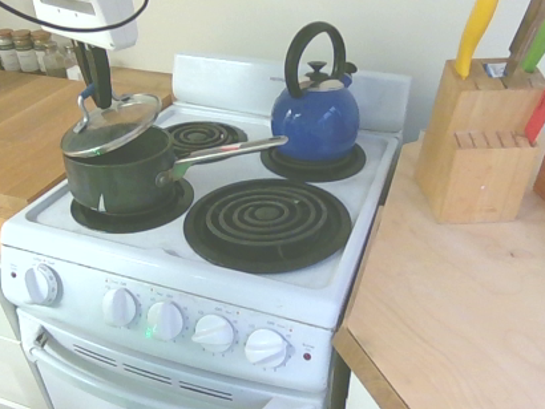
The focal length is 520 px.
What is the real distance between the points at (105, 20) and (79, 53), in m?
0.124
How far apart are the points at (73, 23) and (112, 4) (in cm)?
9.2
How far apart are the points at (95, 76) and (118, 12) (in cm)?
12.0
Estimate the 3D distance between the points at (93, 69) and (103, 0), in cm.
12.2
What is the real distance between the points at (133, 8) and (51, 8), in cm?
14.7
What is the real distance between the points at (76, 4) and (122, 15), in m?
0.077
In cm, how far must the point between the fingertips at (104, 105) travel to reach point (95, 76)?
5.2
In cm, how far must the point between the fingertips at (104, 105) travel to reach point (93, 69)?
6.1
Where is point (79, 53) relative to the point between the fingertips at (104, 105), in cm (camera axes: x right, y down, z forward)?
-2.2, -6.1, -3.8
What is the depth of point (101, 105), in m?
0.716
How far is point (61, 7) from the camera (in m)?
0.654
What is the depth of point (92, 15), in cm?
60.9
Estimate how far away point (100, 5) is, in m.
0.579
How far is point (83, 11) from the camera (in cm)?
62.1
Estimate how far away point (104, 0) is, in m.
0.580
